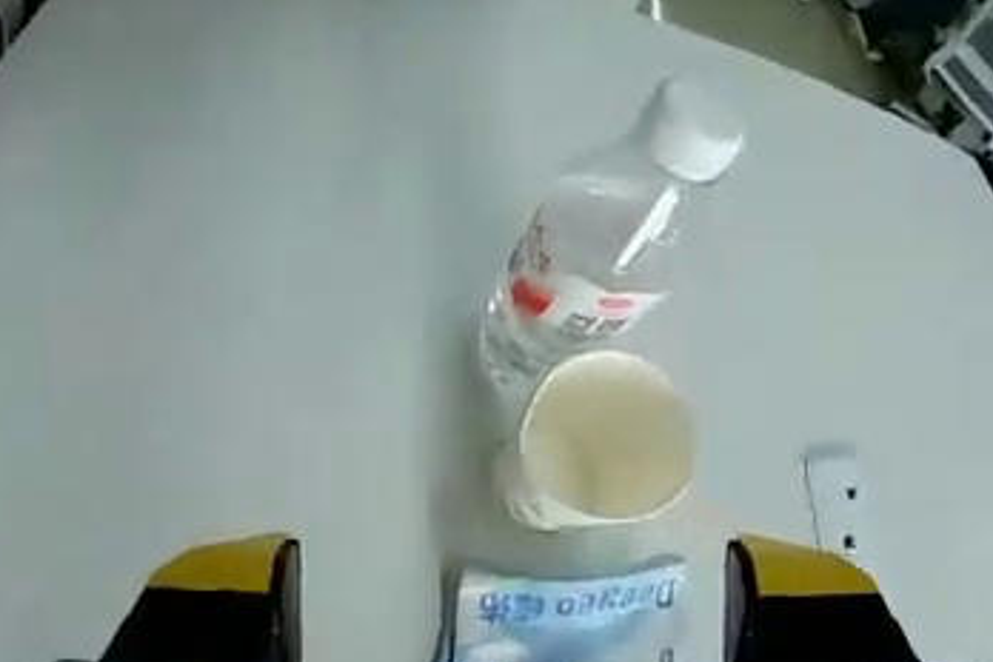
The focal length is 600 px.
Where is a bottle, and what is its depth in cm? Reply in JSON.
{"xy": [592, 258], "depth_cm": 20.2}
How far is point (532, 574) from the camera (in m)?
0.247
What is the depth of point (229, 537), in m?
0.217
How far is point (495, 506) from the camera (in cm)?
26.1
